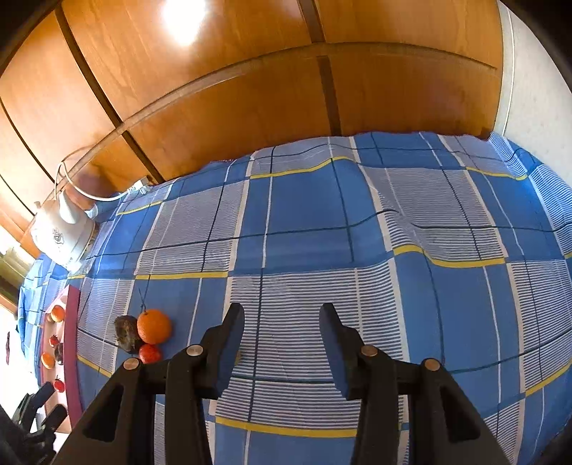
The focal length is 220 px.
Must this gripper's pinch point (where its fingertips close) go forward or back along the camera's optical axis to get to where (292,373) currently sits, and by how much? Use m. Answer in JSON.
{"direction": "forward", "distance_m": 0.040}

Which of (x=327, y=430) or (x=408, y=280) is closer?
(x=327, y=430)

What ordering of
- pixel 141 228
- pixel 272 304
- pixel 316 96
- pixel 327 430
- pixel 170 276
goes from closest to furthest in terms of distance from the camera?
1. pixel 327 430
2. pixel 272 304
3. pixel 170 276
4. pixel 316 96
5. pixel 141 228

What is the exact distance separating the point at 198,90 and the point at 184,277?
296 mm

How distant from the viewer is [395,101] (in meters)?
0.27

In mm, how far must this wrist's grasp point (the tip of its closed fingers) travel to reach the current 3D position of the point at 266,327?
81

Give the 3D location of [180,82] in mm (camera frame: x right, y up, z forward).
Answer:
(-165, 273, 253)

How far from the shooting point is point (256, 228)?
0.27 m

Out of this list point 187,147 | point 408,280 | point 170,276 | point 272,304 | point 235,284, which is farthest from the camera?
point 187,147

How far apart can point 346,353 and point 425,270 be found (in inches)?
5.11

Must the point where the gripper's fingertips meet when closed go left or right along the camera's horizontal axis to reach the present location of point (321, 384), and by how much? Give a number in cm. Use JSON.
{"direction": "right", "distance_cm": 3.2}

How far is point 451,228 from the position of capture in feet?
0.65

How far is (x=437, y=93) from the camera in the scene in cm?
23.7

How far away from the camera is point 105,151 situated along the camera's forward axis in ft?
1.11

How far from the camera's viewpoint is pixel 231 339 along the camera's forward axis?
0.294 ft

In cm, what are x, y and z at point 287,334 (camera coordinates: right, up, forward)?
(0.6, -7.7, 19.1)

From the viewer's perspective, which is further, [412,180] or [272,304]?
[412,180]

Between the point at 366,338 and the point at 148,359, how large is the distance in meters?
0.23

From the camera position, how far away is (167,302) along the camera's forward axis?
0.795 feet

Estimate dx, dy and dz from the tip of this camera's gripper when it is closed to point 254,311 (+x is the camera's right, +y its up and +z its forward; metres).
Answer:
(-0.029, -0.025, 0.082)

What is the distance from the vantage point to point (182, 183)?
370mm

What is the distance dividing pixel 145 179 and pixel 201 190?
19.5cm

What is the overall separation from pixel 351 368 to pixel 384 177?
0.26 meters

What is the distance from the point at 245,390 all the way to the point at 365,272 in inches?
6.24

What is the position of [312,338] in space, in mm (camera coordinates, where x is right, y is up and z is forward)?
(27, -79, 183)

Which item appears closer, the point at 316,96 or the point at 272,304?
the point at 272,304

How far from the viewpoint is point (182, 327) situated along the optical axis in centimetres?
21.9
